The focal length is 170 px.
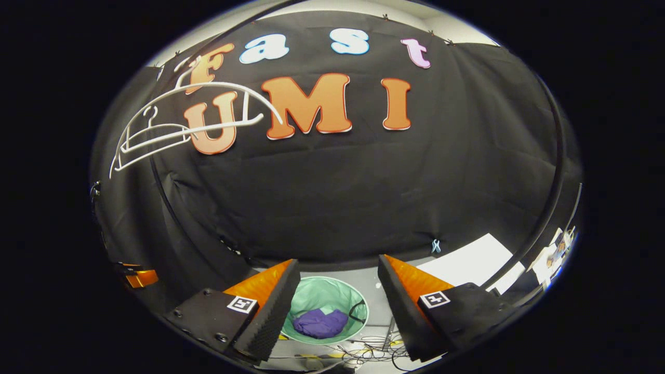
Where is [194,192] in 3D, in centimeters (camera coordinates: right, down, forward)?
(-78.7, 0.6, 68.8)

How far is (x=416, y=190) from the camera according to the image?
86.0 cm

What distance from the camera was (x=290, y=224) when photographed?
0.849 metres

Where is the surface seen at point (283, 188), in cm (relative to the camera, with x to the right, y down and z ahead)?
(-23.3, -1.7, 74.2)

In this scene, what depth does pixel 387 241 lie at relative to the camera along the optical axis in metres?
1.023

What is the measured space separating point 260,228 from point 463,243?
64.62 inches

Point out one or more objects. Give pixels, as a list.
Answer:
- hanger (171,127)
- hamper (358,298)
- purple garment (319,322)

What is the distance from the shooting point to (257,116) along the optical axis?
1.766 ft

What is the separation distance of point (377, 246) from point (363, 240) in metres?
0.139

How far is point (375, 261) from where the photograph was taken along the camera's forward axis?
3.567ft

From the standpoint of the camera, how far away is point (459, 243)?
1.120 meters

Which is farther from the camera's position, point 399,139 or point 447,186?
point 447,186

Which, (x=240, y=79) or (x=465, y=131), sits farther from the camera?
(x=465, y=131)

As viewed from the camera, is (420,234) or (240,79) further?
(420,234)

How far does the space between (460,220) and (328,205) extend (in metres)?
1.057

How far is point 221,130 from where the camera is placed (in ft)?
1.797

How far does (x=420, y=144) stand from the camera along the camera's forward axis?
2.424 ft

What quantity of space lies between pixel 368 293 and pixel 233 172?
43.90 inches
